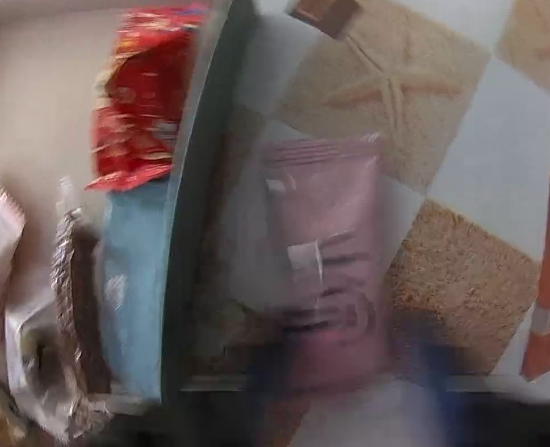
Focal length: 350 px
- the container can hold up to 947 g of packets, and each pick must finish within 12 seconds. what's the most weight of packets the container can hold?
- it can hold up to 947 g of packets.
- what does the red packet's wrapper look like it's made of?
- shiny plastic or foil
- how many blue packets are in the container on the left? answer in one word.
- one
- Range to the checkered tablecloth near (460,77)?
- It's about 10.8 cm away.
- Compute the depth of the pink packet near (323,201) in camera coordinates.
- It's about 11.6 cm away.
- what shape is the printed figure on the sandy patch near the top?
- a five-armed starfish
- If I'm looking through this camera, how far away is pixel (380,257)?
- I'd say 11.6 cm.
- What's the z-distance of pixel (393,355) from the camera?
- Approximately 11.8 cm.
